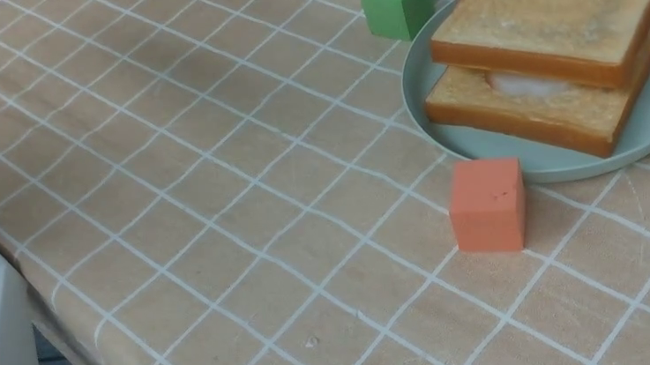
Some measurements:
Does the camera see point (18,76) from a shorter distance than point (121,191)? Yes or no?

no

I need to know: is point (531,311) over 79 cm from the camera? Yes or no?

no

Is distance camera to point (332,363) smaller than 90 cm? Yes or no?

yes

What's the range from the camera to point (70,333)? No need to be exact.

50 cm or so.

